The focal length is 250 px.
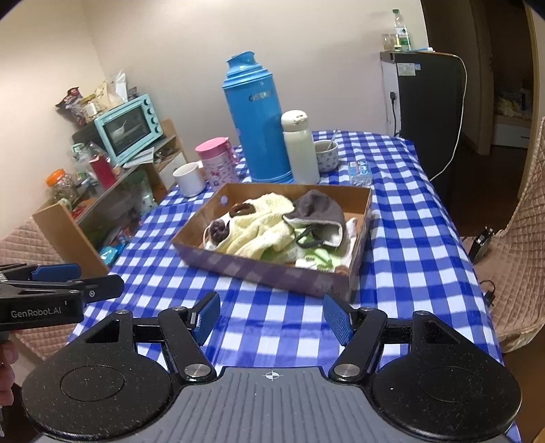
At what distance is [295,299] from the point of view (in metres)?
0.39

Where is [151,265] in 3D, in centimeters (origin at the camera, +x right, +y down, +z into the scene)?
(-27.7, 6.8, 53.6)

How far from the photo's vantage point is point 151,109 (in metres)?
1.25

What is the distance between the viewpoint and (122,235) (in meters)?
1.17

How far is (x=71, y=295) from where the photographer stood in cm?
11.7

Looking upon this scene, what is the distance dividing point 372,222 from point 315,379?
1.494ft

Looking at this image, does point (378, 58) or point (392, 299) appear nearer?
point (392, 299)

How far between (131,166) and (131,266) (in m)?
0.77

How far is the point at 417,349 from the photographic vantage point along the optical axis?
6.0cm

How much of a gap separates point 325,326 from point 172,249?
1.283ft

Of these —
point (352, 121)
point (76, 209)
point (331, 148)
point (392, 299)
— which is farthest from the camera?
point (352, 121)

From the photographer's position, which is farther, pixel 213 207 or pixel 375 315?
pixel 213 207

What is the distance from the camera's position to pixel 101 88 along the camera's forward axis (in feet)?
3.17

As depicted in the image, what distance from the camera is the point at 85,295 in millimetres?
143

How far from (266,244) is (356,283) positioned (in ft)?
0.51

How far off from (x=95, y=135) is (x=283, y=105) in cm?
98.9

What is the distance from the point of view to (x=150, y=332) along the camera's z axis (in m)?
0.08

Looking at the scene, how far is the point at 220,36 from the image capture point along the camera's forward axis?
991 mm

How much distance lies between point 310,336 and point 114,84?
162.8 centimetres

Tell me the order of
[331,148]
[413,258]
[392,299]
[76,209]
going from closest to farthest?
[392,299], [413,258], [331,148], [76,209]

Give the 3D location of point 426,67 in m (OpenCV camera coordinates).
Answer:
(0.583, -0.636, 0.669)

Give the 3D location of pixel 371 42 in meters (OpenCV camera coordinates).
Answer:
(0.469, -0.914, 0.875)

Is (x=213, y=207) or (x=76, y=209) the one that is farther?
(x=76, y=209)
